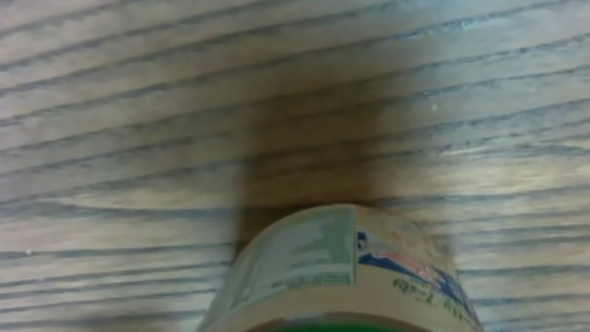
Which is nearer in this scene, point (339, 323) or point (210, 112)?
point (339, 323)

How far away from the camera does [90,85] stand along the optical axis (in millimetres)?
132

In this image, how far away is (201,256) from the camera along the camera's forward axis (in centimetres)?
14.0

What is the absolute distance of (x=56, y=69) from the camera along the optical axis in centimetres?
13.2

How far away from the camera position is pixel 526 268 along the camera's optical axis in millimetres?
132

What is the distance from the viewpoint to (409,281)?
3.39 inches

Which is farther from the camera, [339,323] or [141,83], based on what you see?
[141,83]

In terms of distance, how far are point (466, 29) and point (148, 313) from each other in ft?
0.390

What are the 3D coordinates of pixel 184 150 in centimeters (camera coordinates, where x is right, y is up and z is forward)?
(-2.9, 0.4, 13.3)

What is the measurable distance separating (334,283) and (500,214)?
6.9 cm

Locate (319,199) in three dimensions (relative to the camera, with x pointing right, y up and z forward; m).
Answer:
(0.007, -0.009, 0.133)

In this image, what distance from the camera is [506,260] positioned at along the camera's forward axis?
0.432 feet

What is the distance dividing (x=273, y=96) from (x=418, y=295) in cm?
6.6

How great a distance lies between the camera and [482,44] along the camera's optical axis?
11.9cm

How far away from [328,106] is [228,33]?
0.101ft

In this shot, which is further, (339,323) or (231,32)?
(231,32)

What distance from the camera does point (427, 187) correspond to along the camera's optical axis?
5.08 inches

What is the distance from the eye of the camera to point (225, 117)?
0.427 feet

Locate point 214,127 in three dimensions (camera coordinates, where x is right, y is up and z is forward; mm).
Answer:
(-20, 10, 131)

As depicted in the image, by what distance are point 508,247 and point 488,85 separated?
1.81 inches

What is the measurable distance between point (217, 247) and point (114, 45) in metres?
0.059
